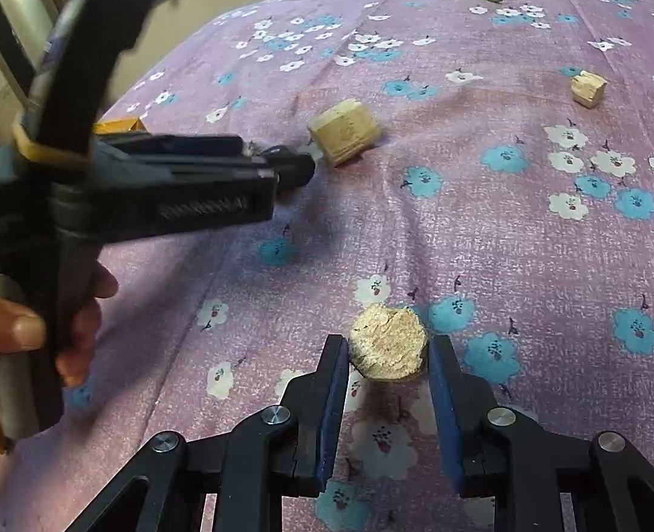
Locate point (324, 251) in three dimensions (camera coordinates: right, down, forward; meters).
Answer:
(-0.001, -0.007, 0.182)

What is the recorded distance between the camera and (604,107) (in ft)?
0.595

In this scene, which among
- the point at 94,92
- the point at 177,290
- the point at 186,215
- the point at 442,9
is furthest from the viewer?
the point at 442,9

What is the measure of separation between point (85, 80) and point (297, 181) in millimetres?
127

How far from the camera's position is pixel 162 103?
397 mm

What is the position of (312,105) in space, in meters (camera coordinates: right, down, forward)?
(-0.013, -0.121, 0.262)

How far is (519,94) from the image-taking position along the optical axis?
0.683 ft

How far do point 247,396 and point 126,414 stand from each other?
7.7 cm

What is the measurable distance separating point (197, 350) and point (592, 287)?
0.605 feet

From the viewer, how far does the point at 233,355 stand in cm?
16.5

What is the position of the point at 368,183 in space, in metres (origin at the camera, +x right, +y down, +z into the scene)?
(0.022, -0.045, 0.198)

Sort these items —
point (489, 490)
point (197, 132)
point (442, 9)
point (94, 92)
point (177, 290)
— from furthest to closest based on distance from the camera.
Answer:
1. point (442, 9)
2. point (197, 132)
3. point (177, 290)
4. point (94, 92)
5. point (489, 490)

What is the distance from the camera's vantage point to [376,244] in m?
0.174

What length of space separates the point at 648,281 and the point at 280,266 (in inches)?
6.94

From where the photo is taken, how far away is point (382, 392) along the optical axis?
133 millimetres

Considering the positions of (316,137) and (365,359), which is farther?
(316,137)

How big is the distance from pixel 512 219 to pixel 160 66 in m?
0.602

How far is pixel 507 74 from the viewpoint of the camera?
22.3 centimetres

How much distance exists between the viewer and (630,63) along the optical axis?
0.656 ft

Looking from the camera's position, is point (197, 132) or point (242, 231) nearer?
point (242, 231)

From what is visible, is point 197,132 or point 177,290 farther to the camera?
point 197,132

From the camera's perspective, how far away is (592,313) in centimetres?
12.1

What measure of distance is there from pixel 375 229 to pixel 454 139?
7.8cm
